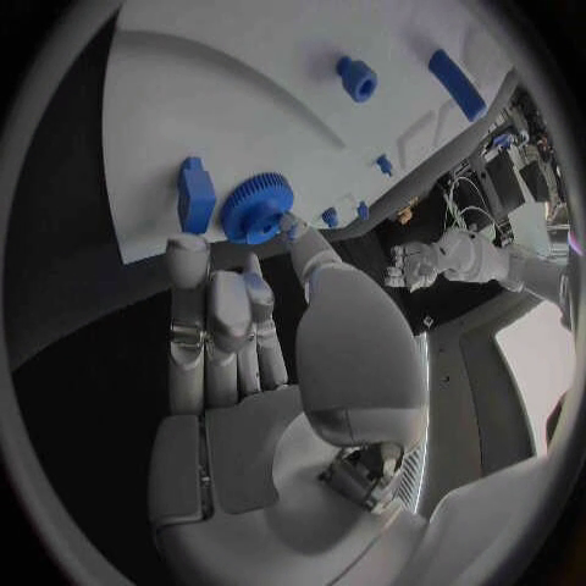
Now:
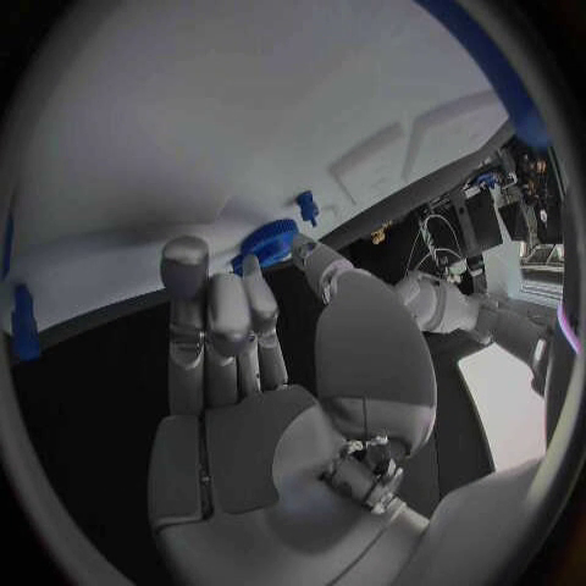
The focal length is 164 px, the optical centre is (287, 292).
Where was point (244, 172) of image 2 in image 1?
[372, 134]
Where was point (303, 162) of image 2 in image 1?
[390, 133]
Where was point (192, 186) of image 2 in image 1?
[355, 134]
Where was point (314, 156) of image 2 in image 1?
[395, 130]
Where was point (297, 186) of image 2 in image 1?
[382, 149]
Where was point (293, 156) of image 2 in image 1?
[389, 129]
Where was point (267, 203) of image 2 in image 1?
[366, 159]
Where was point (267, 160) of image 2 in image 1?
[380, 130]
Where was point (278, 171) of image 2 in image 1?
[380, 137]
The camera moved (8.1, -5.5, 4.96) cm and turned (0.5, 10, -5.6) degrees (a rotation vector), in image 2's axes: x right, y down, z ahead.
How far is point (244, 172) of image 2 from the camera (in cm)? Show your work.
Same point in image 1: (372, 134)
Lens distortion: too large to triangulate
Depth ≈ 6.6 cm
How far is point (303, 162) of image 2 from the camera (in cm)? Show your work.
Same point in image 1: (390, 133)
Lens distortion: too large to triangulate
Depth ≈ 8.0 cm
